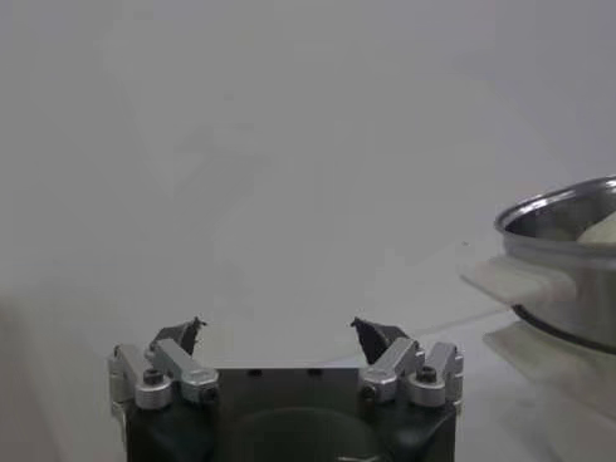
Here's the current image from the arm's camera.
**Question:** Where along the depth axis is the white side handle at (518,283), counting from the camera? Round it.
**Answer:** That's 12 inches.

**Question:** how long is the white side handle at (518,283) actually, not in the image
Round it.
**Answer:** Maybe 3 inches.

